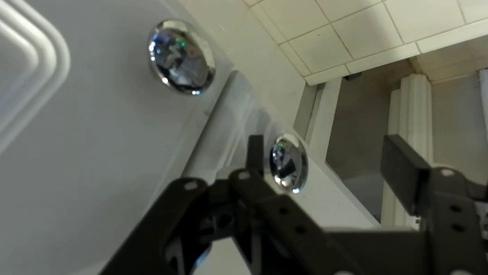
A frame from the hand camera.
A gripper sweeps horizontally across the image from the right edge to the left edge. Which does it pass first, the knob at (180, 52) or the tiled backsplash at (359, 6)?

the tiled backsplash

To make the knob as far from the camera as the tiled backsplash, which way would the knob need to move, away from the camera or toward the camera?

away from the camera

If rows were numbered upward starting from the bottom edge, which of the knob or the tiled backsplash would be in a lower-numbered row?

the knob

If the tiled backsplash drifted to the left in the image, would it gain clearance from the knob?

no

To make the knob as far from the camera as the tiled backsplash, which way would the knob need to move, toward the camera or away from the camera?

away from the camera

